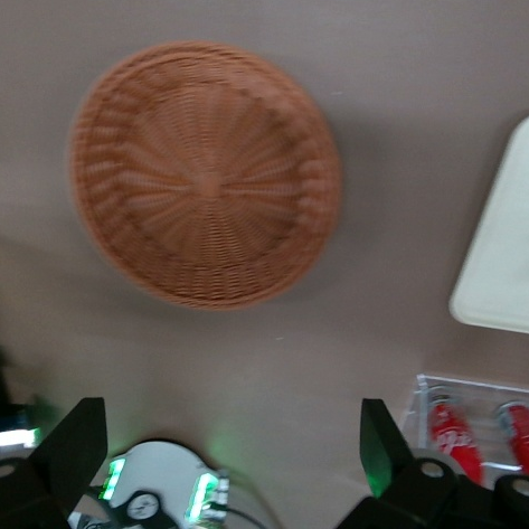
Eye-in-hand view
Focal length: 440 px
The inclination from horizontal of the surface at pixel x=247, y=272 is 52 deg.
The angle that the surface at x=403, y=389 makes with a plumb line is 90 deg.
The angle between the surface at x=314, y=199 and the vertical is 35 deg.
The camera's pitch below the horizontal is 62 deg.
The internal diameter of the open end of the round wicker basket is 276 mm.
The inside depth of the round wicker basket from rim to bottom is 44 mm.
